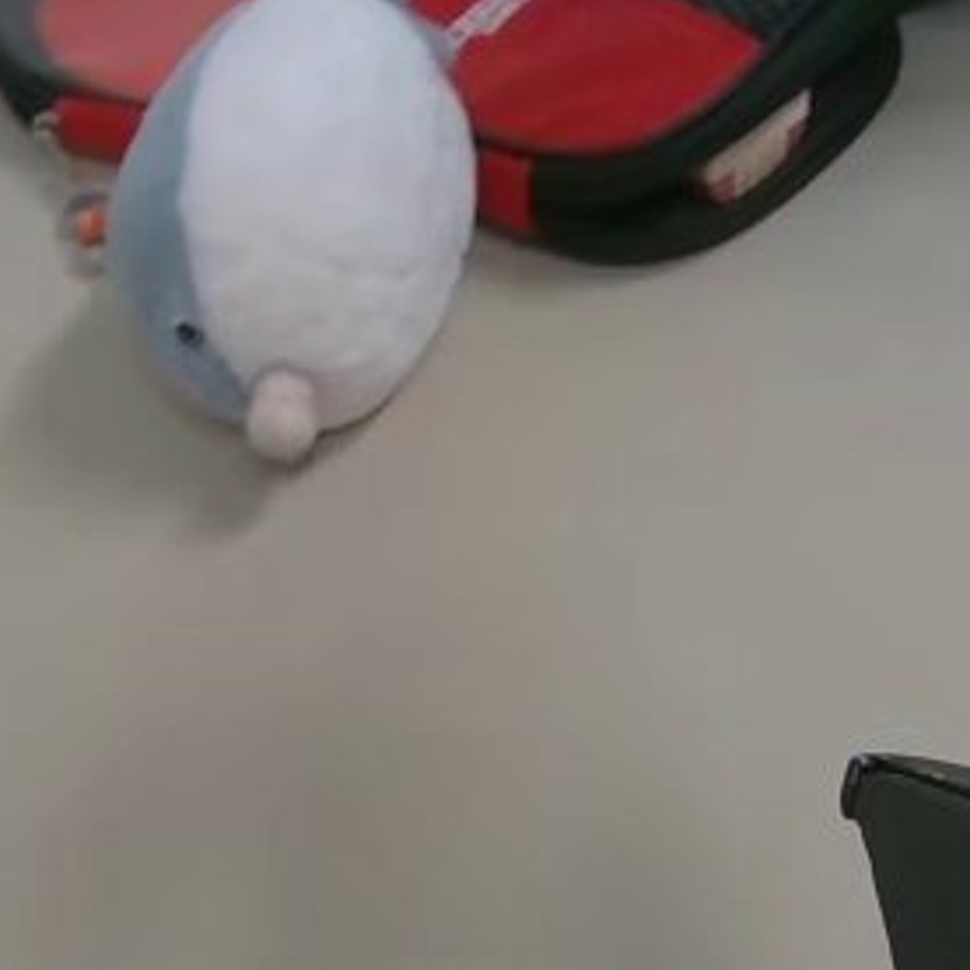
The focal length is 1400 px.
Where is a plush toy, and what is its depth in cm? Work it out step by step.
Pixel: (295, 204)
Endpoints: (177, 67), (447, 310)
Apparent span = sqrt((447 - 177)^2 + (310 - 67)^2) = 363 px
Real span: about 6.7 cm
Depth = focal length * real span / apparent span = 1400 * 6.7 / 363 = 25.8 cm
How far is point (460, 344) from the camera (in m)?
0.283
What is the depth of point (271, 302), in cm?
24.3
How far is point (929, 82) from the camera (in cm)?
30.5
